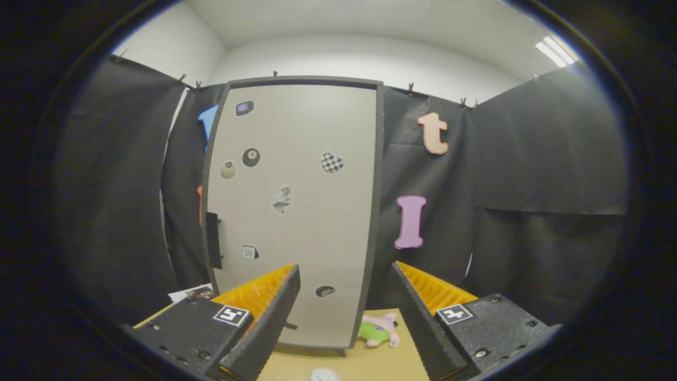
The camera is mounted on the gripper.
**Camera distance of the spot at pixel (275, 219) (mm)?**
376 millimeters.

**How much distance separates the camera from the spot at pixel (235, 282) (mm)?**
376 millimeters.

**For this image, determine the depth of the spot at pixel (370, 213). Report lengths in mm.**
378 millimeters.

**What's the camera depth reading for the spot at pixel (321, 144) (mm)?**
375 millimeters.

**What depth would a depth sensor at the camera report for the spot at pixel (427, 138) (mm)?**
941 millimeters.

**If I'm looking through this camera, how far away is the spot at pixel (224, 209) (mm)?**
374 millimeters.

